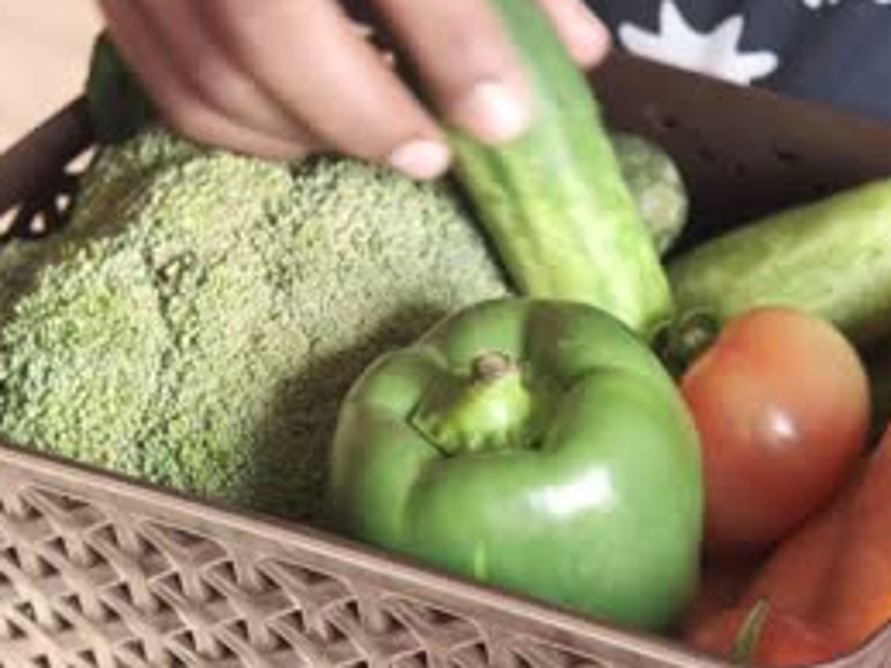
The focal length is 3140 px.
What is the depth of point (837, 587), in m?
0.694
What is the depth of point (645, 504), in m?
0.684
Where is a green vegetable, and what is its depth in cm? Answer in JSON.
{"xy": [194, 318], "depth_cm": 74.4}
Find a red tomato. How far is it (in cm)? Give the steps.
Pixel: (775, 425)
Edges: (744, 552), (799, 311)
Apparent size = sqrt((799 - 744)^2 + (552 - 311)^2) = 247 px
True size ≈ 5.7 cm
Depth = focal length * true size / apparent size = 3140 * 5.7 / 247 = 72.5 cm
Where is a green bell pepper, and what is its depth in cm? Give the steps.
Pixel: (528, 459)
Edges: (345, 397), (700, 521)
Apparent size = sqrt((700 - 345)^2 + (521 - 397)^2) = 376 px
True size ≈ 8.2 cm
Depth = focal length * true size / apparent size = 3140 * 8.2 / 376 = 68.5 cm
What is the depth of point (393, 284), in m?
0.762
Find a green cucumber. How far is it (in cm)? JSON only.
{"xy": [562, 184], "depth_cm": 75.8}
